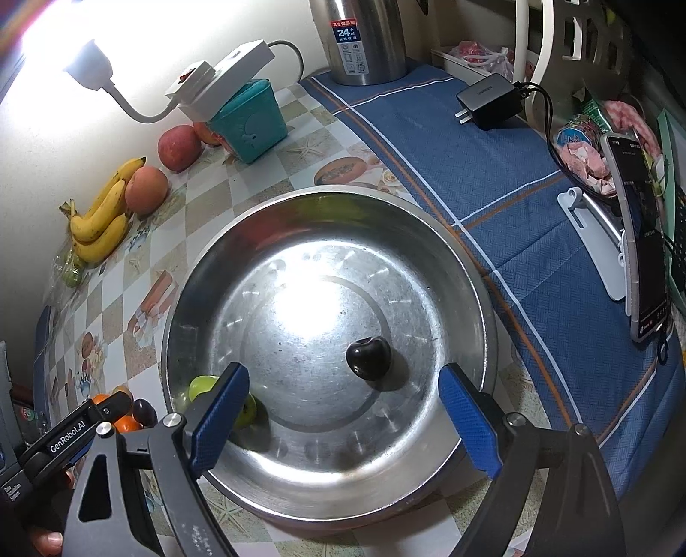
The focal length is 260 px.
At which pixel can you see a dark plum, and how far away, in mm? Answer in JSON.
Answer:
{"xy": [368, 357], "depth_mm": 148}

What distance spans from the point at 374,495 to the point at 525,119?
414 mm

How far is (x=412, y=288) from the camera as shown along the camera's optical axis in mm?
178

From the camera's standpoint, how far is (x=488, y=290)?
0.543ft

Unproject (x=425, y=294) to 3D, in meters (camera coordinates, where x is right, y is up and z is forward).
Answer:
(0.057, 0.000, 0.172)

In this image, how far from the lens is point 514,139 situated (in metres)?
0.209

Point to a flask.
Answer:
(358, 38)

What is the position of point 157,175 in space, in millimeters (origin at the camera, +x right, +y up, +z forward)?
(-264, 171, 279)

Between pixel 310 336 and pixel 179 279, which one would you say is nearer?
pixel 310 336

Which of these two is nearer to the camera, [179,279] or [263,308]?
[263,308]

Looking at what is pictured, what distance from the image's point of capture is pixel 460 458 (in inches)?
4.20

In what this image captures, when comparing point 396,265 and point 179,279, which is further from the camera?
point 179,279

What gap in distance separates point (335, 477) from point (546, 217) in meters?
0.265

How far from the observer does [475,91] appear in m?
0.195

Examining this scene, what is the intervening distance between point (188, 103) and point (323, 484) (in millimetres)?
345

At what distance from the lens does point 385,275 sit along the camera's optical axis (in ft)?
0.613

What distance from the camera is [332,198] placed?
186 mm

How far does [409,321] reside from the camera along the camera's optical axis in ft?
0.563

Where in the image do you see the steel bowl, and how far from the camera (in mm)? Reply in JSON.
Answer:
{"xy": [206, 274], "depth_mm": 200}

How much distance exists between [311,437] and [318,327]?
7.8 centimetres
